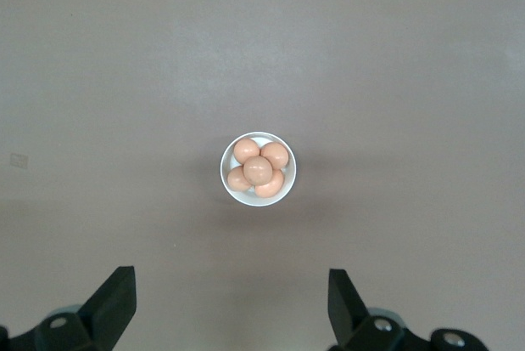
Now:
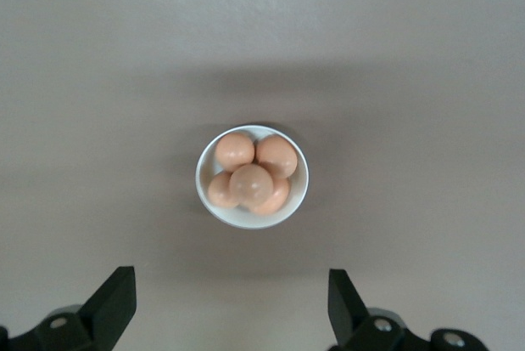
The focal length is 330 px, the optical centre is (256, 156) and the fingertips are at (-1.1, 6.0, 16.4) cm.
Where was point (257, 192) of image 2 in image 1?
[262, 173]
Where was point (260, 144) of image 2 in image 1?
[264, 147]
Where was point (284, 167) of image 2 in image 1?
[280, 160]
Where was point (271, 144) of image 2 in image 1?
[271, 146]
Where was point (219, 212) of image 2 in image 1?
[234, 195]
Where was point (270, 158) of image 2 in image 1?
[270, 153]
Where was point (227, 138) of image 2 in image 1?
[242, 141]
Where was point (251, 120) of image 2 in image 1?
[258, 130]
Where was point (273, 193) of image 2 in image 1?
[272, 179]
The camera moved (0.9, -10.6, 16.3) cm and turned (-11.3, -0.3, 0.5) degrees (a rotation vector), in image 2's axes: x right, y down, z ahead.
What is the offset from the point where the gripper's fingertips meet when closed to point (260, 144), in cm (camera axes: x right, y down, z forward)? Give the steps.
Match in image 1: (264, 147)
Lens distortion: small
With the camera's turn undone = (264, 147) rotated by (11.3, 0.3, -0.5) degrees = (266, 81)
Shift in y = 81 − 144 = -63 px
Pixels from centre = 81 − 156 = -75 px
Depth = (focal length × move down − pixels from centre × move ahead) / shift = (330 × (-10.6) − (-75) × 16.3) / (-63) = (-3498 − (-1222.5)) / (-63) = -2275.5 / (-63) = 36.1 cm
Right of the camera = (x − centre x) × depth / focal length = (260 − 256) × 36.1 / 330 = 0.4 cm
Down from the camera = (y − centre y) × depth / focal length = (144 − 156) × 36.1 / 330 = -1.3 cm
Offset = (right, down, depth) − fingertips = (0.4, -1.3, 36.1) − (-1.1, 6.0, 16.4) = (1.5, -7.3, 19.7) cm
Would closing now pinch that exact spot? no
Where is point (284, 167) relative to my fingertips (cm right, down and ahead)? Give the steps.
Match in image 1: (280, 160)
Lens distortion: small
With the camera's turn undone = (280, 160) rotated by (11.3, 0.3, -0.5) degrees = (282, 94)
Shift in y = 94 − 167 = -73 px
Pixels from centre = 94 − 156 = -62 px
Depth = (focal length × move down − pixels from centre × move ahead) / shift = (330 × (-10.6) − (-62) × 16.3) / (-73) = (-3498 − (-1010.6)) / (-73) = -2487.4 / (-73) = 34.1 cm
Right of the camera = (x − centre x) × depth / focal length = (284 − 256) × 34.1 / 330 = 2.9 cm
Down from the camera = (y − centre y) × depth / focal length = (167 − 156) × 34.1 / 330 = 1.1 cm
Offset = (right, down, depth) − fingertips = (2.9, 1.1, 34.1) − (-1.1, 6.0, 16.4) = (4.0, -4.9, 17.7) cm
Would closing now pinch that exact spot? no
